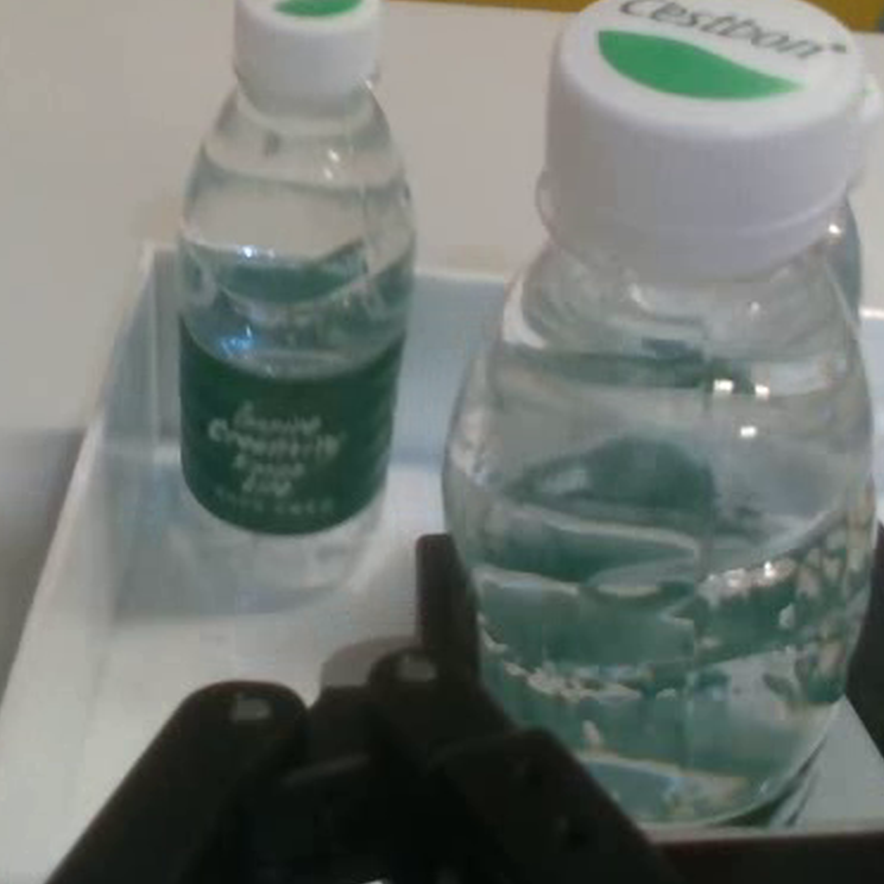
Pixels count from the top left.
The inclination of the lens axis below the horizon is 46 deg.
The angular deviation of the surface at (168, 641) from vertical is 89 deg.
